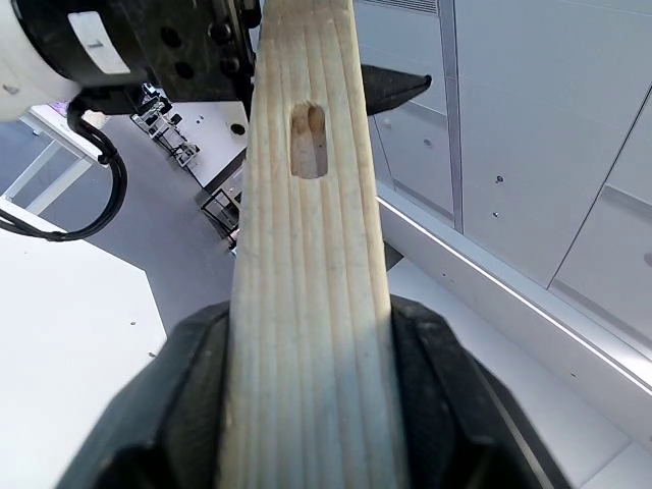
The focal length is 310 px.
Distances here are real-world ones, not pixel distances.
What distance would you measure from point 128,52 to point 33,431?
1.425ft

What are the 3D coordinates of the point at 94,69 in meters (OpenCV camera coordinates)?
(-0.096, -0.084, 0.130)

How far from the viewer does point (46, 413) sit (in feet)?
1.226

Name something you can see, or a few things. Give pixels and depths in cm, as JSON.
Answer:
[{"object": "slotted wooden leg", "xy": [305, 235], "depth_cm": 9.1}]

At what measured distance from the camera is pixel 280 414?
2.86 inches

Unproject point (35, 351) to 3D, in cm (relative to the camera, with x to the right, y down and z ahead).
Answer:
(-39.6, 11.6, 42.2)

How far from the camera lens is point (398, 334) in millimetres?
77

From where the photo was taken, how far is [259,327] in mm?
81

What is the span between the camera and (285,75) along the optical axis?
115 millimetres

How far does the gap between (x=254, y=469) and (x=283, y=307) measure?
0.037 metres

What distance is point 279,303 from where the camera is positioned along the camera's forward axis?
8.4 cm

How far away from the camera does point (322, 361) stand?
77 millimetres

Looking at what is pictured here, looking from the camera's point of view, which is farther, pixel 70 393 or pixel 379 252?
pixel 70 393

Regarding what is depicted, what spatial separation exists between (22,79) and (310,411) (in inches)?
6.89

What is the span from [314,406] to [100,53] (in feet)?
0.513

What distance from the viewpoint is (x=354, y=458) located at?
69 mm

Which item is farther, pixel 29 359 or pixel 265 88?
pixel 29 359

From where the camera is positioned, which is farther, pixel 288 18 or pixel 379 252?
pixel 288 18
